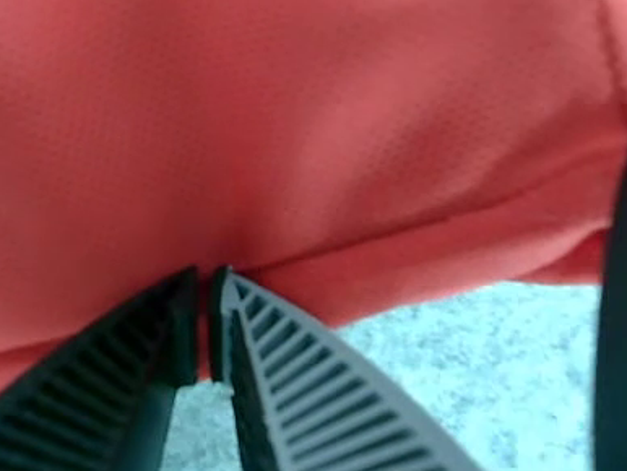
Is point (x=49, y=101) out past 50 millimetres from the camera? Yes
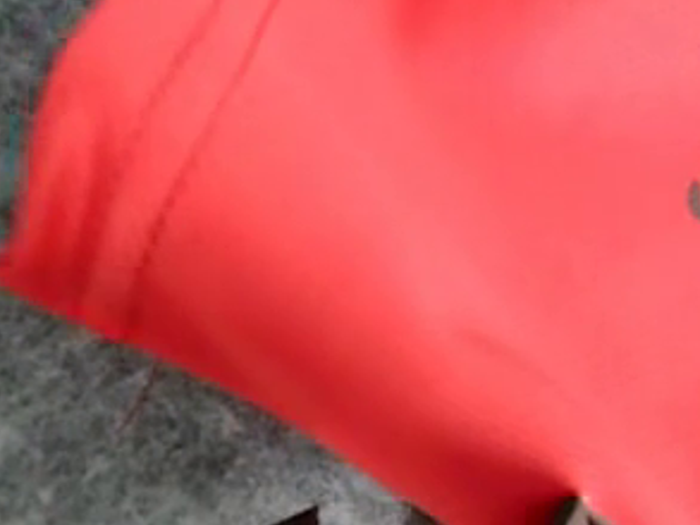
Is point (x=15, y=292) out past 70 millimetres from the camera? Yes
